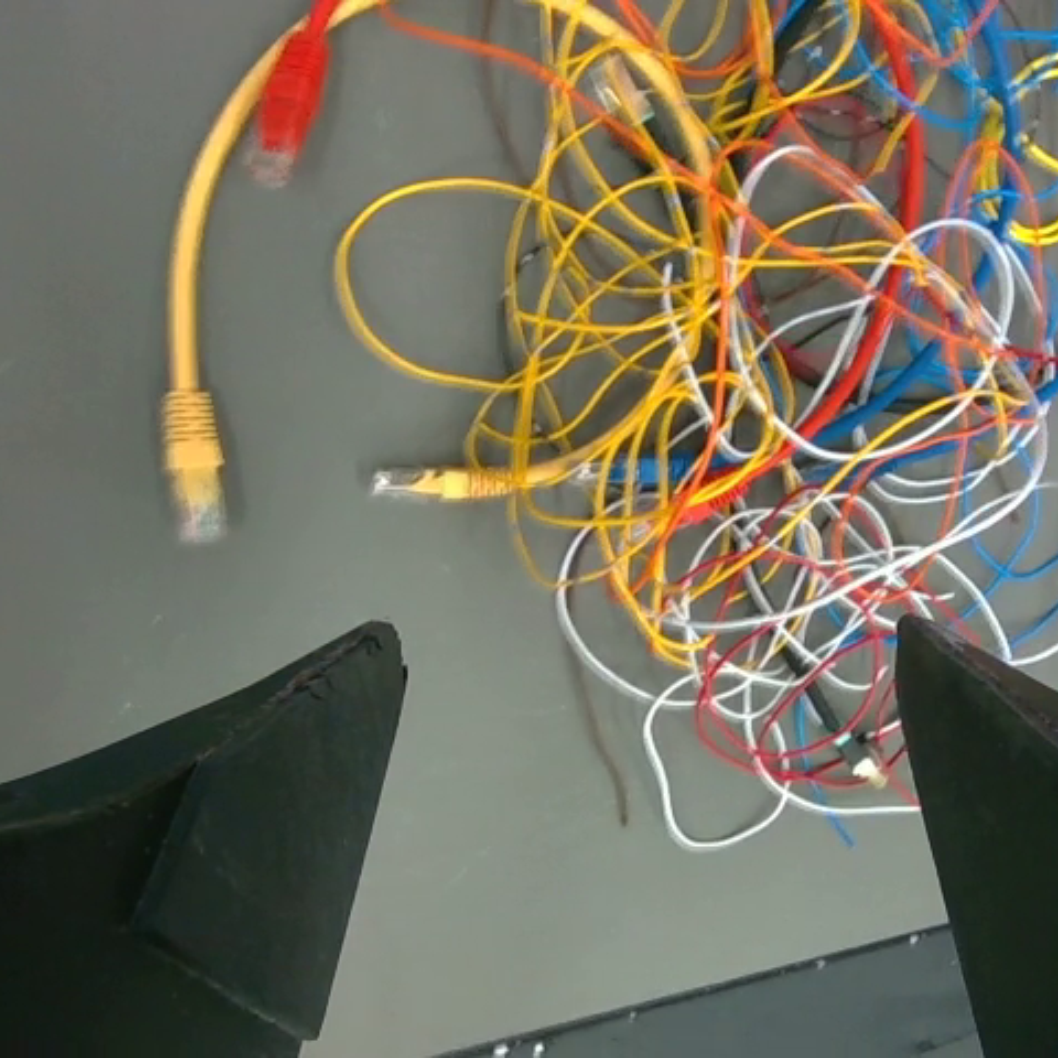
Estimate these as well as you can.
**Does the yellow plug at pixel (190, 419) have a width smaller than 0.03 meters? Answer in JSON.**
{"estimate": true}

**To bring the red plug at pixel (292, 89) over to the yellow plug at pixel (190, 419), does the robot need to move it down or up in the image? Answer in JSON.**
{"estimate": "down"}

**Identify the direction, left or right, in which the red plug at pixel (292, 89) must move to be horizontally centred in the picture. Answer in JSON.**
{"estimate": "right"}

